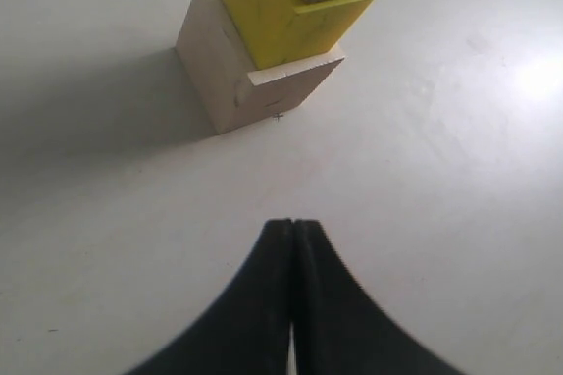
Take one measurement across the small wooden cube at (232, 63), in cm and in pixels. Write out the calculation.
Actual size ≈ 10.4 cm
Edge pixels: (180, 34), (301, 101)
Size in the image = √((301 - 180)² + (101 - 34)²) = 138 px
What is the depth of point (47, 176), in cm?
30.5
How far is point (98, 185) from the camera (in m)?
0.32
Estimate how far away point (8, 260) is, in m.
0.28
